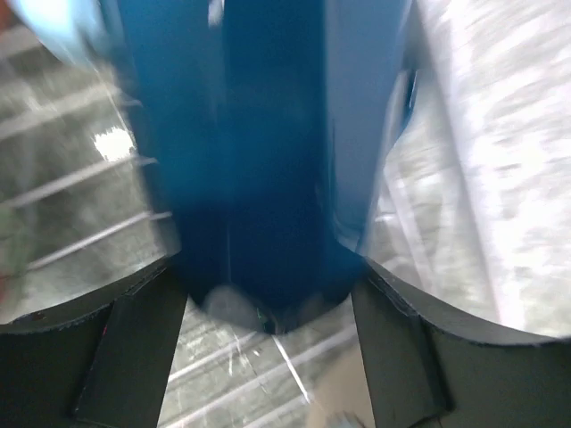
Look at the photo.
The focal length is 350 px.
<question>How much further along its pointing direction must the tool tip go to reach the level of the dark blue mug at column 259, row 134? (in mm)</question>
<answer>6 mm</answer>
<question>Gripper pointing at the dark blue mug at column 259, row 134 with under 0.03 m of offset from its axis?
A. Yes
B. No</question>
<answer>B.</answer>
